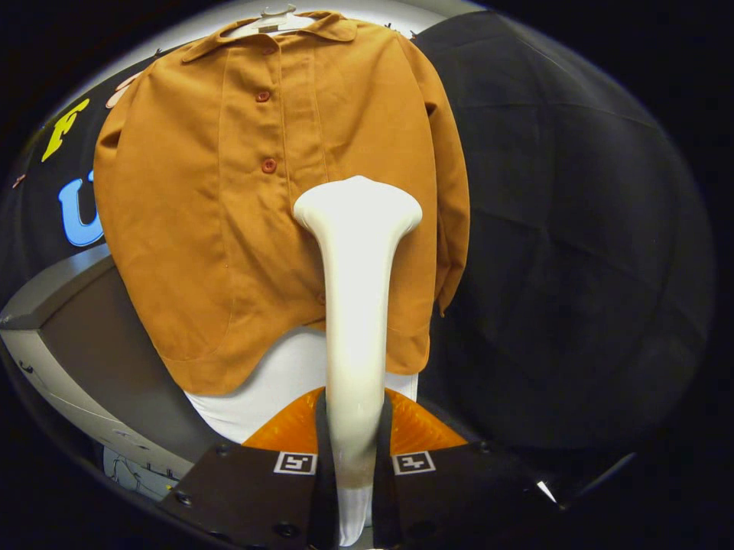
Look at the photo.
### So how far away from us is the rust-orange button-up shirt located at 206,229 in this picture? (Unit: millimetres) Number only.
215

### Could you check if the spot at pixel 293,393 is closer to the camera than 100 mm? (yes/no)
no

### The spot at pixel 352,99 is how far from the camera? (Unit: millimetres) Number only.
212

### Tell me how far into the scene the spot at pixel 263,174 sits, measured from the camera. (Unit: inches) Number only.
8.6

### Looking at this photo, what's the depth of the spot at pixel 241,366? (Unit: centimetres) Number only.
24.8

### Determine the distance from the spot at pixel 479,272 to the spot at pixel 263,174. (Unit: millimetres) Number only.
661

